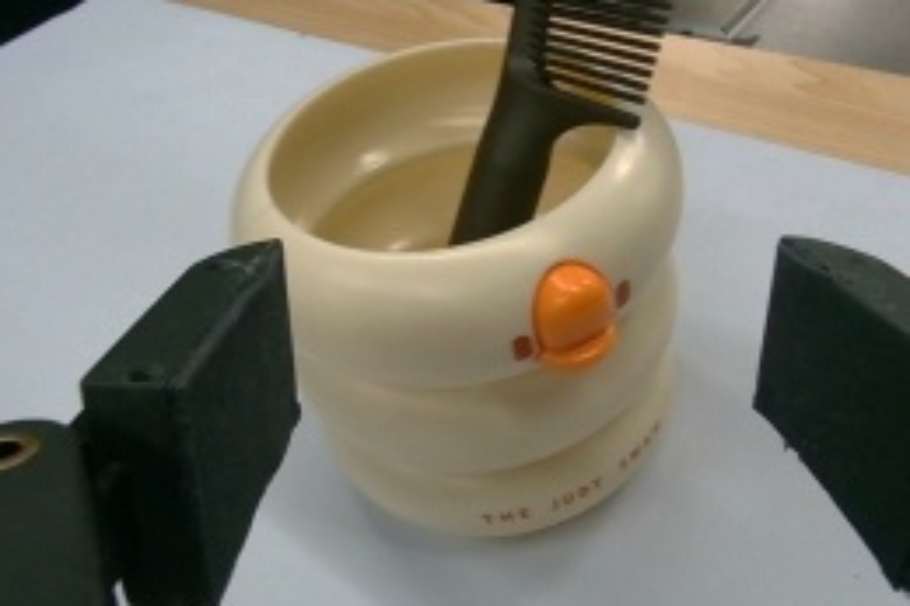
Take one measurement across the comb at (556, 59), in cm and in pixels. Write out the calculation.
Actual size: about 3.3 cm
Edge pixels: (508, 45), (646, 85)
Size in pixels = sqrt((646 - 508)^2 + (85 - 45)^2) = 144 px
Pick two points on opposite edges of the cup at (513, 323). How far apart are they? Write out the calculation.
Actual size: about 12.6 cm
Edge pixels: (392, 53), (594, 504)
Size in pixels = sqrt((594 - 392)^2 + (504 - 53)^2) = 494 px
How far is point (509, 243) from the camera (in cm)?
14.1
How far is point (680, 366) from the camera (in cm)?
23.8
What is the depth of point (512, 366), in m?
0.149
